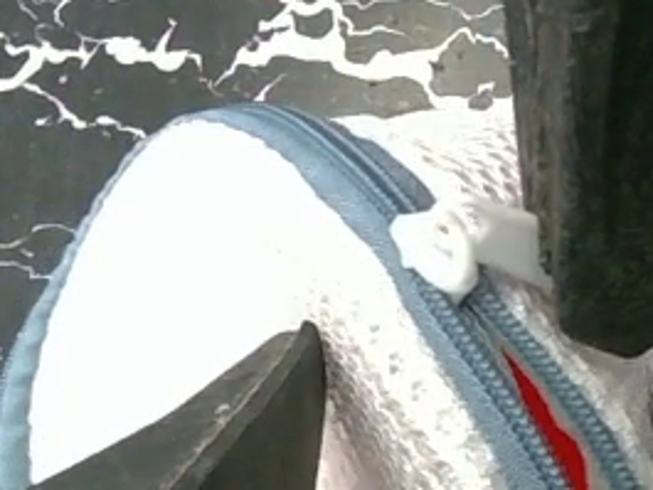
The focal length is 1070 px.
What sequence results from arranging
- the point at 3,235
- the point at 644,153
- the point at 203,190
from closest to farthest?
the point at 644,153, the point at 203,190, the point at 3,235

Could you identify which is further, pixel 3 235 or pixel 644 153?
pixel 3 235

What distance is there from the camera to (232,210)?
0.495 feet

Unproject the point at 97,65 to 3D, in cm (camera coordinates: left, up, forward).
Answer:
(6.9, 5.6, 34.5)

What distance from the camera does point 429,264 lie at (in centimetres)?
11.2

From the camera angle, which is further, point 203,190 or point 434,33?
point 434,33

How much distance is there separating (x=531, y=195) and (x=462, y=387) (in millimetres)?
21

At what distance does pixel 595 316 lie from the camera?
10.8cm

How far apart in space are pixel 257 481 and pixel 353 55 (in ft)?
0.71

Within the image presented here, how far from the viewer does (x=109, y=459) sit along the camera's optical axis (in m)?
0.10

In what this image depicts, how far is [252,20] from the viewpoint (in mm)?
325

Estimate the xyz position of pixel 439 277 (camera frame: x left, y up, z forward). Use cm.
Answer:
(-1.2, -0.3, 11.1)

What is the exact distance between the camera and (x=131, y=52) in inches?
13.42

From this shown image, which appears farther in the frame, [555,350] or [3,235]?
[3,235]

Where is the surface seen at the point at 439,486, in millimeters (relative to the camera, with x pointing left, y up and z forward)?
(-12, -26, 113)

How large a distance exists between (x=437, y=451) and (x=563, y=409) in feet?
0.05

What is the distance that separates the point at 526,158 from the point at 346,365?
36 mm

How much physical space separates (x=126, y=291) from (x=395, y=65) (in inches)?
5.81

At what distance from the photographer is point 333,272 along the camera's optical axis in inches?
5.03

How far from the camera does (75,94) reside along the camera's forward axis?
0.35 m

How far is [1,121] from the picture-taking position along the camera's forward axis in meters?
0.36

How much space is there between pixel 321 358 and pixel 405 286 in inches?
0.94

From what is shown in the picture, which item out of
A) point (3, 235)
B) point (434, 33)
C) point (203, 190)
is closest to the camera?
point (203, 190)
